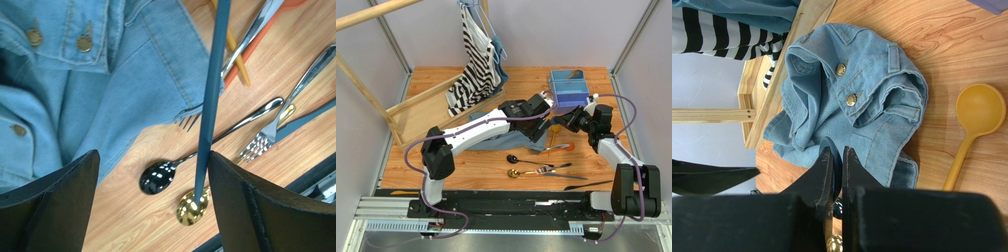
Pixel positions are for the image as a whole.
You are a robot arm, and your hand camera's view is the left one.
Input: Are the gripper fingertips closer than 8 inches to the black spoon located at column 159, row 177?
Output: Yes
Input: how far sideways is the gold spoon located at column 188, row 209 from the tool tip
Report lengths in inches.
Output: Roughly 1.8 inches to the right for the gold spoon located at column 188, row 209.
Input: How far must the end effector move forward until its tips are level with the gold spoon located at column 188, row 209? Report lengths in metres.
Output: 0.029 metres forward.
